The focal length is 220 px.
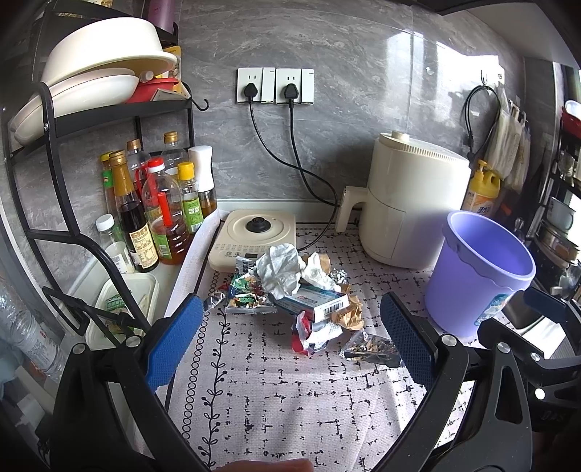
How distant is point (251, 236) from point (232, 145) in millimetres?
231

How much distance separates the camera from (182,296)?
347 millimetres

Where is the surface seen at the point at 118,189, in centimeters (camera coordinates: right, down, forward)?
(-30.5, -7.7, 30.8)

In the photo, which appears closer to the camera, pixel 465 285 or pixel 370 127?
pixel 465 285

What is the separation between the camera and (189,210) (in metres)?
0.455

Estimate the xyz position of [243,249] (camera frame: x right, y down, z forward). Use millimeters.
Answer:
(-94, 34, 440)

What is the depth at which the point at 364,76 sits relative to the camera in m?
0.420

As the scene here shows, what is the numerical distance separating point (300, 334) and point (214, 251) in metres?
0.252

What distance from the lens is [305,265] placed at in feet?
1.138

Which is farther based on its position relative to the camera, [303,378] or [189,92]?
[189,92]

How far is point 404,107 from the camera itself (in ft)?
1.503

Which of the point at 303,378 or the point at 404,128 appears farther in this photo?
the point at 404,128

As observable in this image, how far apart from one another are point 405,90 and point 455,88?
191mm

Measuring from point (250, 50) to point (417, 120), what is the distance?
0.458m

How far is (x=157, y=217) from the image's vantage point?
0.371 meters

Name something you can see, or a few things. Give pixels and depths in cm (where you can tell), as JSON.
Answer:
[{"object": "loose foil wrapper", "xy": [374, 349], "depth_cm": 26.4}, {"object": "white air fryer", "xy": [410, 203], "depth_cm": 36.0}, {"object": "empty purple bucket", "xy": [479, 272], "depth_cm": 20.9}, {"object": "small barcode box", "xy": [319, 300], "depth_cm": 28.5}, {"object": "black dish rack", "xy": [91, 119]}]

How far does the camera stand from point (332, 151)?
0.527 meters

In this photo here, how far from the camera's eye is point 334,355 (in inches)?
11.06
